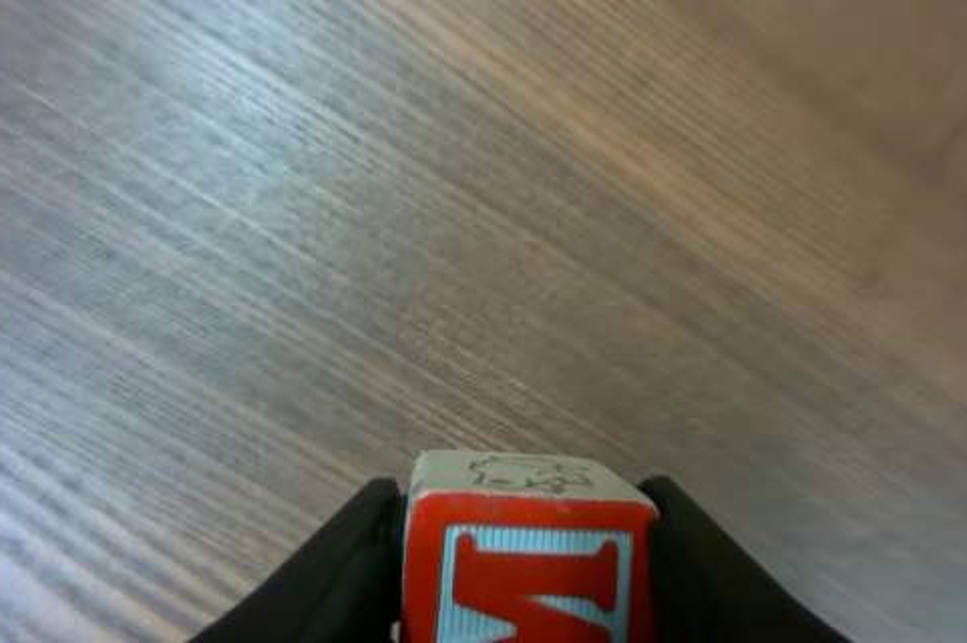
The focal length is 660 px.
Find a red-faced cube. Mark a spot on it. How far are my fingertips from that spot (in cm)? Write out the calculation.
Where the fingertips would meet: at (520, 513), depth ~ 9.5 cm
Red-faced cube: at (527, 571), depth ~ 7.6 cm
Forward = object depth - fingertip depth = 7.6 - 9.5 = -1.9 cm
Right of the fingertips ~ 0.1 cm
Down from the fingertips ~ 0.0 cm
Total distance = sqrt(forward**2 + right**2 + down**2) = sqrt((-1.9)**2 + 0.1**2 + 0.0**2) = 1.9 cm
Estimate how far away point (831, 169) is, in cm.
16.6
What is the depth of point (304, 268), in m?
0.148
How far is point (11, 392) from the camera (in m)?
0.138
